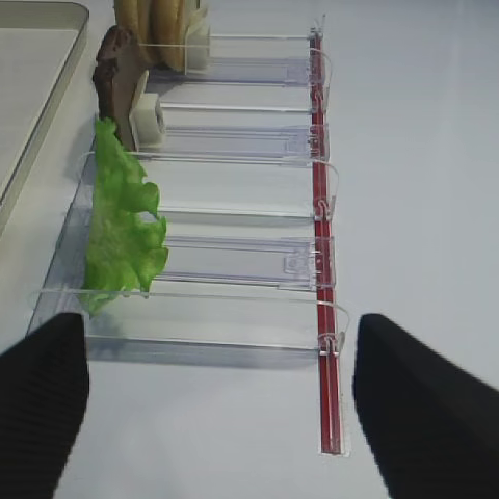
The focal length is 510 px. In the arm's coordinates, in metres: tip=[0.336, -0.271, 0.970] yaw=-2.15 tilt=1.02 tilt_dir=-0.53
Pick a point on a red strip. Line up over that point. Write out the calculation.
Red strip: pixel (326, 313)
Where the gripper would land: below the image
Gap right in the image: about 0.052 m
Gap up in the image: about 0.105 m
Image right, in the arm's axes = (cos(yaw), sin(yaw)) = (cos(-2.15), sin(-2.15)) = (-0.547, -0.837)
Image up, in the arm's axes = (-sin(yaw), cos(yaw)) = (0.837, -0.547)
Move = gap right * image right + gap up * image up = 0.052 * (-0.547, -0.837) + 0.105 * (0.837, -0.547) = (0.059, -0.101) m
Goal = tip + move = (0.336, -0.271) + (0.059, -0.101) = (0.395, -0.372) m
Length of the move = sqrt(0.059^2 + (-0.101)^2) = 0.117 m
Lined up before the move (within 0.02 m)? 0.117 >= 0.02, so no
